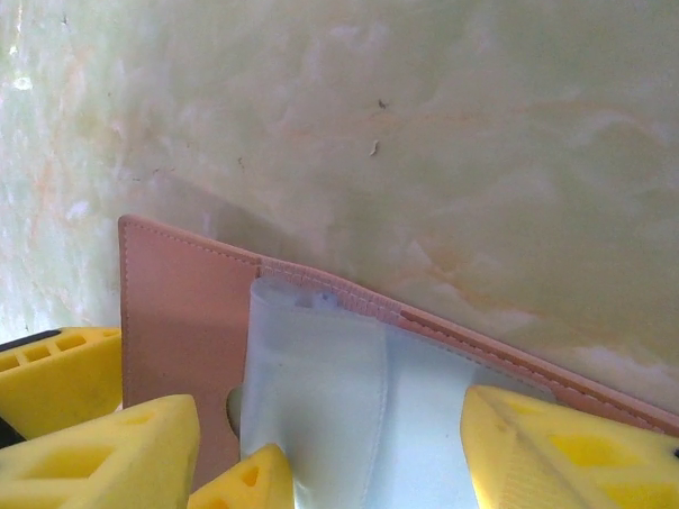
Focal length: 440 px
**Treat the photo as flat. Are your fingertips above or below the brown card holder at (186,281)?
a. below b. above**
a

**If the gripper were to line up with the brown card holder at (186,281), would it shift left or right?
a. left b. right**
a

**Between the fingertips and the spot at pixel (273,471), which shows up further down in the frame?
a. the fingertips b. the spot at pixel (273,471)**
b

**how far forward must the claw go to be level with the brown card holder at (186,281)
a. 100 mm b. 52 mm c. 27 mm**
b

